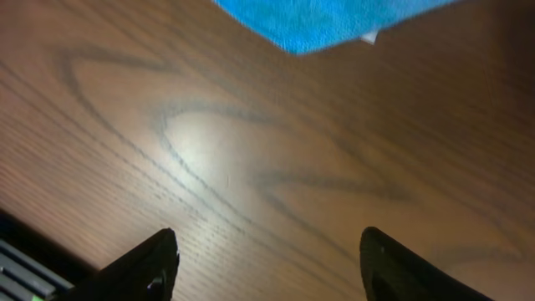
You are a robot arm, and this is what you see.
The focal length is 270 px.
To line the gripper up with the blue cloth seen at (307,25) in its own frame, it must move 7 centimetres up.
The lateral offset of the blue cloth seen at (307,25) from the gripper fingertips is 3 centimetres to the right.
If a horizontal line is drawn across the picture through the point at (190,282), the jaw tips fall above it.
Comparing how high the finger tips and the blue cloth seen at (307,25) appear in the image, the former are lower.
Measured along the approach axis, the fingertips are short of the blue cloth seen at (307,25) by 13 centimetres.
